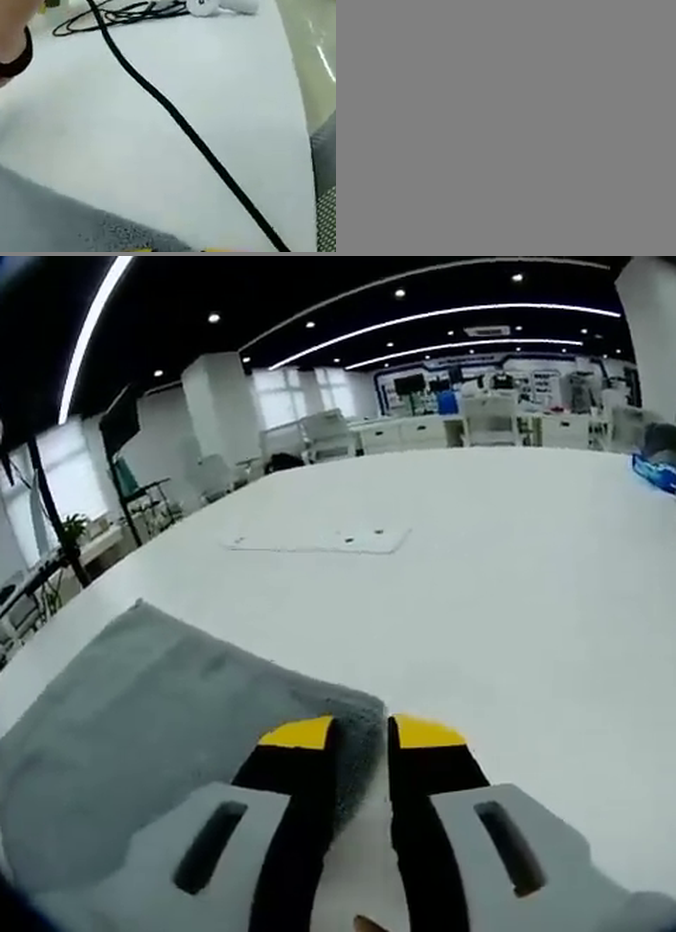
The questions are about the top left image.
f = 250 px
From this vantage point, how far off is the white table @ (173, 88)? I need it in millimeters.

Estimated at 252 millimeters.

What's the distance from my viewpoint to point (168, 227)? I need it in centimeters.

It's about 13.8 centimeters away.

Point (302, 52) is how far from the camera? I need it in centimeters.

Around 215.8 centimeters.

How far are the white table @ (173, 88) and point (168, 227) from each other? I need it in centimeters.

Around 15.0 centimeters.

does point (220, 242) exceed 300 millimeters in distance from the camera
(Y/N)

N

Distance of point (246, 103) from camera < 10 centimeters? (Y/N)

N

